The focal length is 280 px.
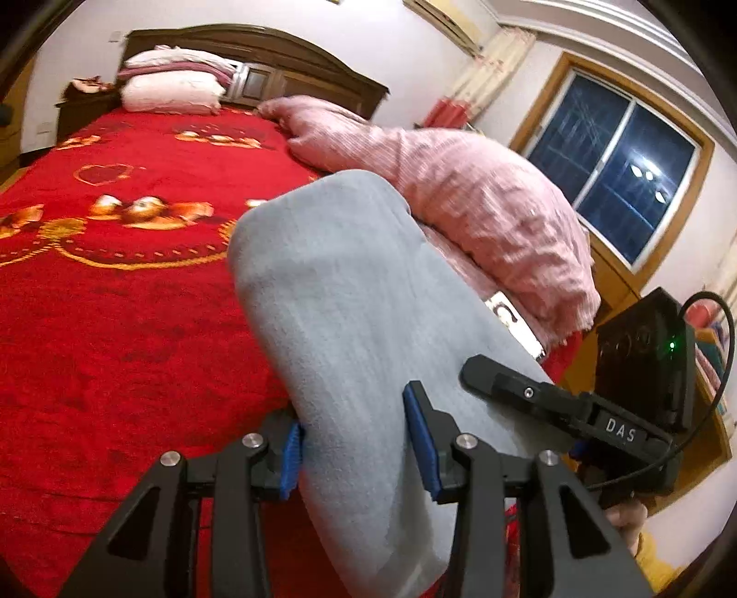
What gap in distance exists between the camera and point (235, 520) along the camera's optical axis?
4.5 centimetres

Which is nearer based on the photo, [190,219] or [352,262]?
[352,262]

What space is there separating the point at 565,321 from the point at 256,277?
0.541 m

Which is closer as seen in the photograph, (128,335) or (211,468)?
(211,468)

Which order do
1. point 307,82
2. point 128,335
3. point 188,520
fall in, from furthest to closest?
point 307,82
point 128,335
point 188,520

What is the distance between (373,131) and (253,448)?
74.2 cm

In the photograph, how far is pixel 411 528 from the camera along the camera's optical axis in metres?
0.082

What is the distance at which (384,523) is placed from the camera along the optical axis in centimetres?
8.0

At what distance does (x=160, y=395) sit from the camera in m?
0.162

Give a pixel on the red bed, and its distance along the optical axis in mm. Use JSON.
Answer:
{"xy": [115, 299], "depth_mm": 189}

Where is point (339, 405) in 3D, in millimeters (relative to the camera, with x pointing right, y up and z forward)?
(-5, -29, 87)

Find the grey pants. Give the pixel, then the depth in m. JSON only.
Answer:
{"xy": [350, 322], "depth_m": 0.099}

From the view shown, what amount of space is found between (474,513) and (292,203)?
114 millimetres

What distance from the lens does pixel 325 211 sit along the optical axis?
10.3 cm

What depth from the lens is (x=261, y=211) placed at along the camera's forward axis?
0.327 ft

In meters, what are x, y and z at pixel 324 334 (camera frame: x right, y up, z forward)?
(-0.011, -0.007, 0.093)

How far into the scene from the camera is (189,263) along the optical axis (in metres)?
0.266

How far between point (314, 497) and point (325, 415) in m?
0.033

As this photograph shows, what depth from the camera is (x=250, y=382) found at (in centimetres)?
20.6
